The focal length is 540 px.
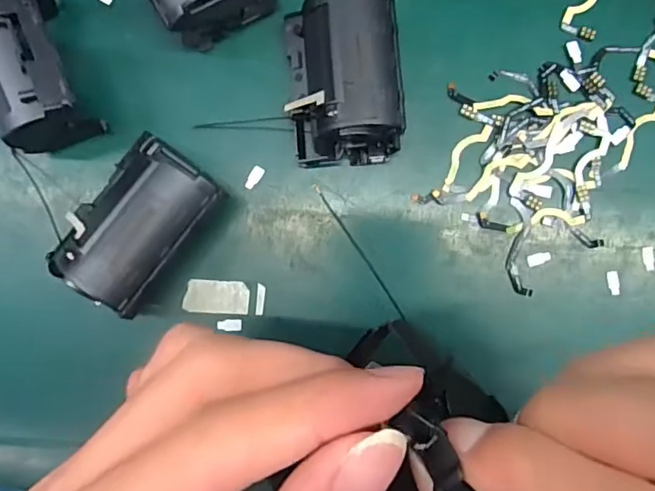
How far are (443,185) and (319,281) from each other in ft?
0.244

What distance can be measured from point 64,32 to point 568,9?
0.242m

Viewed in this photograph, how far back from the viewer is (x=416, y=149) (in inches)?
10.10

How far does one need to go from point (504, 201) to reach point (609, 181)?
5.3 cm

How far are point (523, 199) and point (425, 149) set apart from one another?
0.174 ft

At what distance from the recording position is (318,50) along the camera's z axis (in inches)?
8.90

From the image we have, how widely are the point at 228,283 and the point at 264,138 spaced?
70mm

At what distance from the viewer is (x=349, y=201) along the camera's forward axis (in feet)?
0.846

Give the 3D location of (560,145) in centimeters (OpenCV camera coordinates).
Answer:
(11.2, -4.8, 25.0)

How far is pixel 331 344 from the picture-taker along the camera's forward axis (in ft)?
0.850

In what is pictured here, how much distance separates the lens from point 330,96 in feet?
0.724

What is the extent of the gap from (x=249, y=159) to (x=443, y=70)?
103 millimetres

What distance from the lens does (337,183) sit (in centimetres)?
25.8

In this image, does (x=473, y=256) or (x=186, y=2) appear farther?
(x=473, y=256)

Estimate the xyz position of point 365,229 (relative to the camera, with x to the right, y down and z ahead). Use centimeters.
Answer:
(1.9, -0.8, 25.8)

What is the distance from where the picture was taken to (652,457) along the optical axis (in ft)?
0.321

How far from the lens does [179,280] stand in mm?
262

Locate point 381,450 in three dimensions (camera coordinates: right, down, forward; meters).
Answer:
(0.011, 0.042, 0.114)

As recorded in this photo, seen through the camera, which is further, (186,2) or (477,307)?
(477,307)

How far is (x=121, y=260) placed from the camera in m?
0.219
